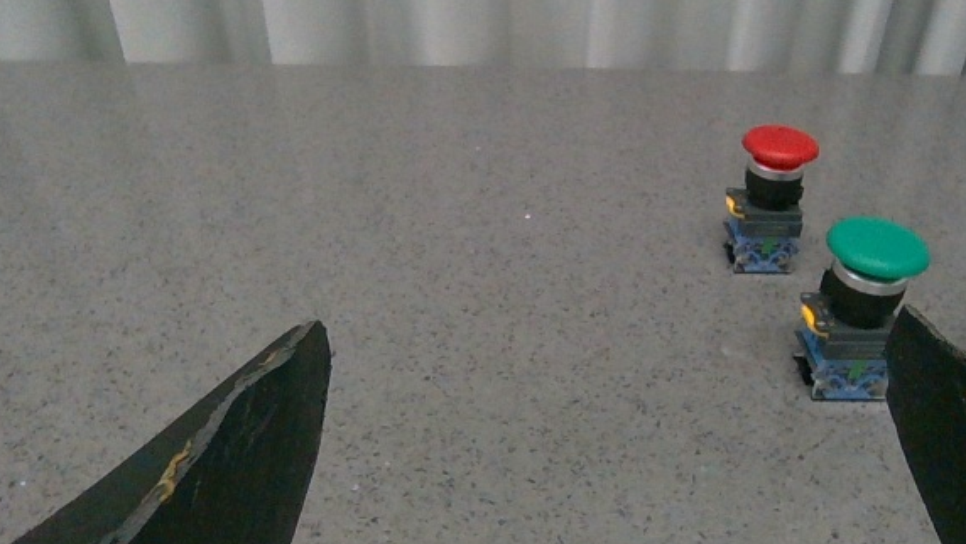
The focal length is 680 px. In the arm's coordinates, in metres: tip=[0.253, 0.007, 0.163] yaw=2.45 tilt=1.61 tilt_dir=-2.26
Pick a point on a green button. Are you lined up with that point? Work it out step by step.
Green button: at (858, 308)
Going straight down, the gripper lands: below the picture
Error right in the picture ≈ 0.125 m
Error up in the picture ≈ 0.140 m
Picture right, in the arm's axes = (cos(yaw), sin(yaw)) = (cos(2.45), sin(2.45)) = (-0.770, 0.638)
Picture up, in the arm's axes = (-sin(yaw), cos(yaw)) = (-0.638, -0.770)
Move = error right · picture right + error up · picture up = 0.125 · (-0.770, 0.638) + 0.140 · (-0.638, -0.770) = (-0.186, -0.028) m
Goal = tip + move = (0.253, 0.007) + (-0.186, -0.028) = (0.067, -0.021) m
Length of the move = √((-0.186)² + (-0.028)²) = 0.188 m
Lined up (within 0.02 m)? 0.188 ≥ 0.02, so no
